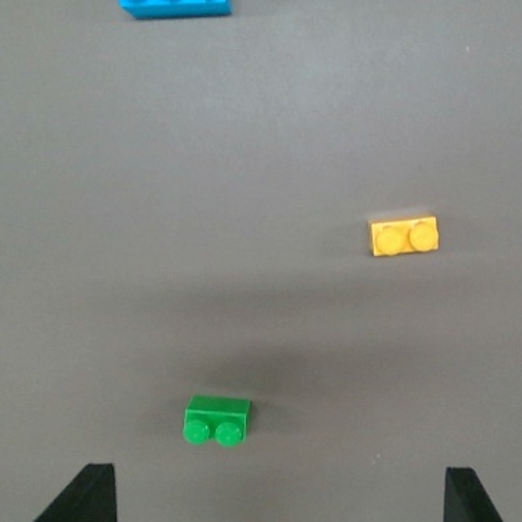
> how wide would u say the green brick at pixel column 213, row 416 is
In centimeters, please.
4.1cm
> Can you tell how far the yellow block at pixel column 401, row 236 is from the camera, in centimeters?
53.3cm or so.
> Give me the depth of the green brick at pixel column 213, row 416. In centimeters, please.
57.2cm.
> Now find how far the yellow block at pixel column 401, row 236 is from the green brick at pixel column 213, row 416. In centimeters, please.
Around 26.4cm, point to point.
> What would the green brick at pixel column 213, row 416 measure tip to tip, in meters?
That's around 0.067m.
